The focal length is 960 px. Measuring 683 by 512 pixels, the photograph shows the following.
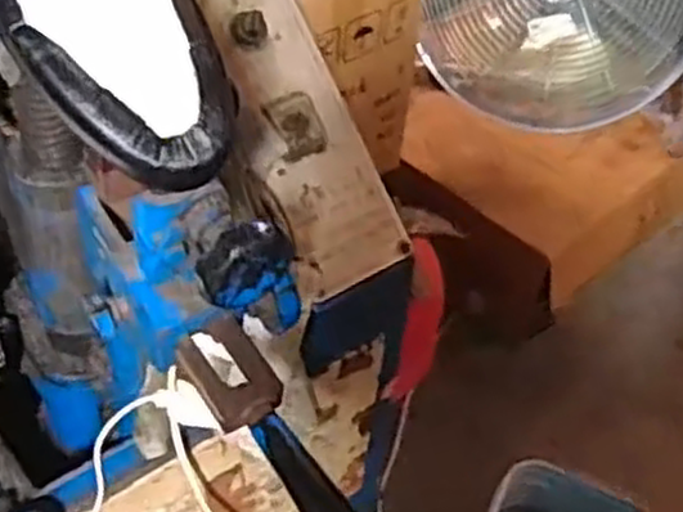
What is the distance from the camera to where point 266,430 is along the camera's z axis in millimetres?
550

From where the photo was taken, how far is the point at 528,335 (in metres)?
1.711

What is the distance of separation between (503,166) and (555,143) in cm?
21.8

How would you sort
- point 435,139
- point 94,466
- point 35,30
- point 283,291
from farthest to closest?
point 435,139 → point 94,466 → point 283,291 → point 35,30

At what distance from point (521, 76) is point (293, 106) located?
817mm

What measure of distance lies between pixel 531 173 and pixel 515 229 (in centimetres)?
10.3

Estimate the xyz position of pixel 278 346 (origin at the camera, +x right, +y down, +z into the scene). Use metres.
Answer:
(-0.055, 0.080, 0.843)

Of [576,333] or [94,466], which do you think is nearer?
[94,466]

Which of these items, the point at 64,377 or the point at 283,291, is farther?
the point at 64,377

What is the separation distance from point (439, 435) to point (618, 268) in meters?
0.425

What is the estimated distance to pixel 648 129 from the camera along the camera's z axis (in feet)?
5.967

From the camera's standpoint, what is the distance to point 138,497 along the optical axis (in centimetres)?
88.8

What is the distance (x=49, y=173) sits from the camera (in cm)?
69.2

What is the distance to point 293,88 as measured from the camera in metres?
0.931

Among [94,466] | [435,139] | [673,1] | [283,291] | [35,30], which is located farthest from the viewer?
[435,139]

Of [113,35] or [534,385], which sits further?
[534,385]

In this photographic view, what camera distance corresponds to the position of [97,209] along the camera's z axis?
24.83 inches

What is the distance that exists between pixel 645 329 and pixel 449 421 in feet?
1.223

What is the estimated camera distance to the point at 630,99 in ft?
5.735

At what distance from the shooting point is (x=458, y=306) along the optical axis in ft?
5.678

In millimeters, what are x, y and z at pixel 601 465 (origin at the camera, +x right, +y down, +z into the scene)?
(450, 363, 1690)

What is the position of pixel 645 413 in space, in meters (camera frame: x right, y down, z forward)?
(0.522, 0.271, 1.681)

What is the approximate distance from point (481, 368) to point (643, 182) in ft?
1.397
